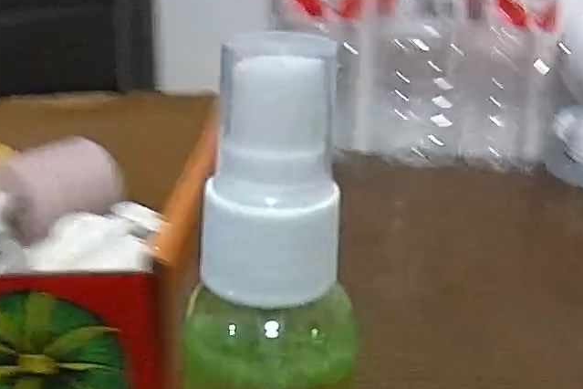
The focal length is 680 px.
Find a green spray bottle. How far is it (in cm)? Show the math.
Position in the image: (271, 323)
Opposite edges: (183, 332), (355, 332)
Size in the image = 355 - 183 = 172 px
True size ≈ 2.9 cm
Distance = focal length × true size / size in the image = 680 × 2.9 / 172 = 11.5 cm
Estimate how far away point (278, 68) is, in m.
0.091
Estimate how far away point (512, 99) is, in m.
0.468
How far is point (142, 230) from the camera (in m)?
0.304
